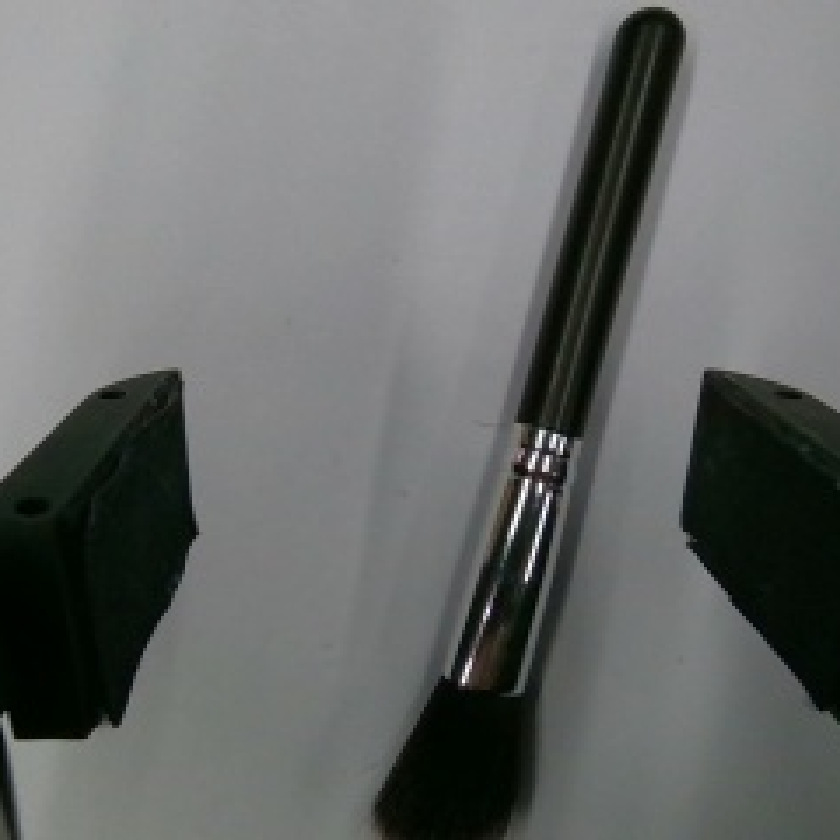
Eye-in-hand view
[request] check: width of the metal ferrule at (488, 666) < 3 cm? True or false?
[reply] true
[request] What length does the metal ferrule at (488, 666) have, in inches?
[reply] About 1.8 in, I think.
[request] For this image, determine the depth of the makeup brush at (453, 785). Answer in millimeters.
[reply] It's roughly 131 mm from the lens.
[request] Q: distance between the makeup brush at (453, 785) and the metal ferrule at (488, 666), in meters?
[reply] Looks like 0.022 m.
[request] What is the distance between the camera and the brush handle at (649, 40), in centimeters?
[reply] The camera is 12.9 cm from the brush handle at (649, 40).
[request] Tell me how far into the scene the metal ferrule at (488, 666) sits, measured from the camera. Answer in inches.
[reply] It's roughly 5.2 in from the lens.
